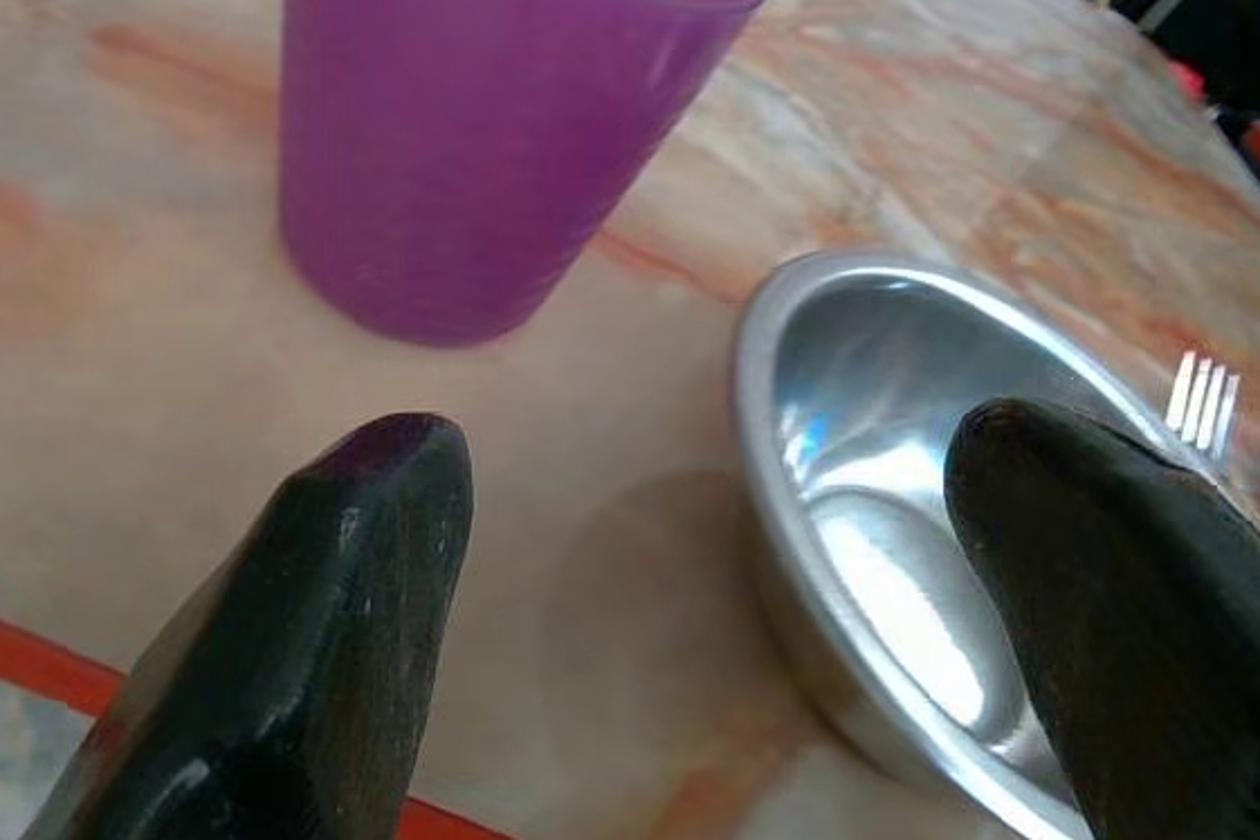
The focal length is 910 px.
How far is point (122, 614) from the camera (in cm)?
11.5
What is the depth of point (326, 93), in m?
0.128
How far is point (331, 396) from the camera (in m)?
0.151
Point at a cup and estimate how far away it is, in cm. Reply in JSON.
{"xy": [488, 75], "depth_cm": 11.8}
